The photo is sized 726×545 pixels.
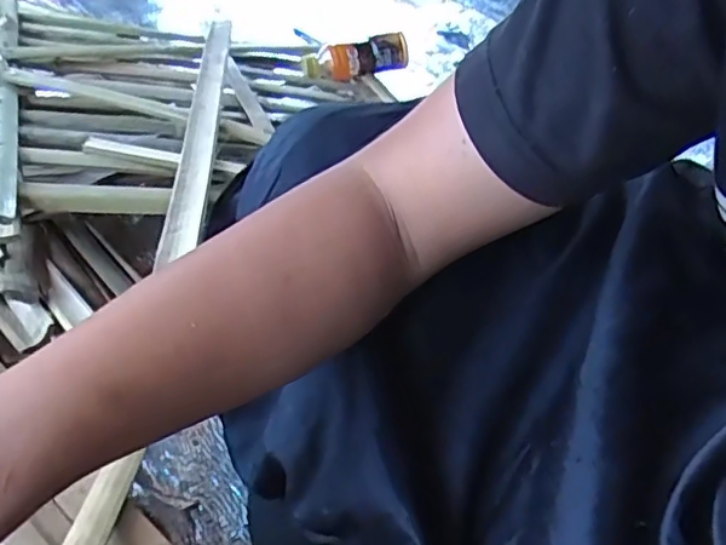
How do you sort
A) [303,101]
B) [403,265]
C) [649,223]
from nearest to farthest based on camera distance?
[403,265] → [649,223] → [303,101]

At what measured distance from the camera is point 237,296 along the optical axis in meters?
0.310

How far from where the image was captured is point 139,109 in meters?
0.688

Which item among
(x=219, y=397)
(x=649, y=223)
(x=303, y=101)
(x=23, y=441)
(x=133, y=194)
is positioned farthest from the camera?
(x=303, y=101)

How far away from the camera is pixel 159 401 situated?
11.42 inches

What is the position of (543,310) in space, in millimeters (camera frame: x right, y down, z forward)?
(111, 23, 426)

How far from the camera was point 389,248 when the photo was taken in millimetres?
353

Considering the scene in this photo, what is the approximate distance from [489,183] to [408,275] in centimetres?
7.2

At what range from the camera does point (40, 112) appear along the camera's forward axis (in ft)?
2.070

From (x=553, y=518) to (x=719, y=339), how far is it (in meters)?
0.154

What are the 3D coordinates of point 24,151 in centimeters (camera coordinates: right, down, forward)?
(-27.6, -9.8, 56.9)

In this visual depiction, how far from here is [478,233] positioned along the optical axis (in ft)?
1.155

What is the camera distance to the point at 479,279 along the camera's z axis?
43.5cm

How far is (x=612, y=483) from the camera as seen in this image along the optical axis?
295 millimetres

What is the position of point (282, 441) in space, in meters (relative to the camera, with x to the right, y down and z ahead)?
(-0.047, 0.098, 0.403)

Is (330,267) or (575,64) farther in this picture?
(330,267)

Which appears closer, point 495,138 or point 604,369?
point 495,138

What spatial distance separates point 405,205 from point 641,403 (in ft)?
0.490

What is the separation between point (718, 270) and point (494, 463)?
17.2 centimetres

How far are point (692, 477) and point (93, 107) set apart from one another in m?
0.598

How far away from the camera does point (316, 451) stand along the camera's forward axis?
39.3 cm

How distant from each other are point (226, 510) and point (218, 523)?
1.1cm

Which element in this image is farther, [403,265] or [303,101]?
[303,101]
